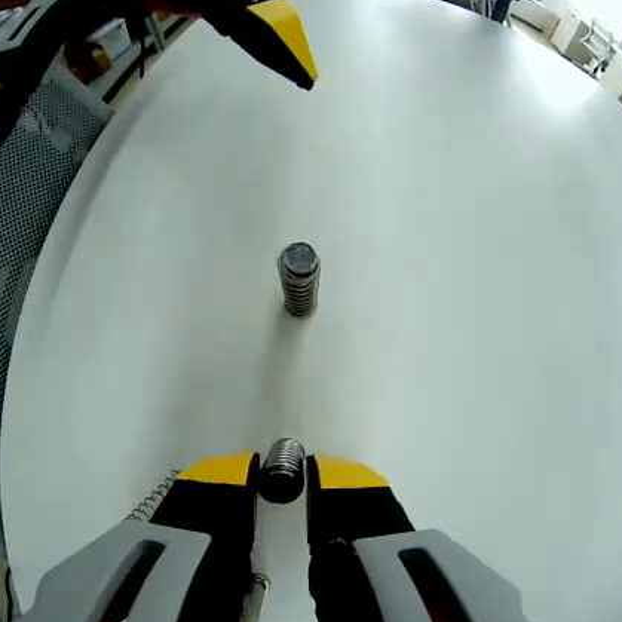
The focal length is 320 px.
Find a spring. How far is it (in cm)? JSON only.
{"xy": [299, 263], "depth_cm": 10.8}
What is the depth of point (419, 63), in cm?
22.4
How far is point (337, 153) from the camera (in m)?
0.191
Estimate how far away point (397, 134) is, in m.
0.194
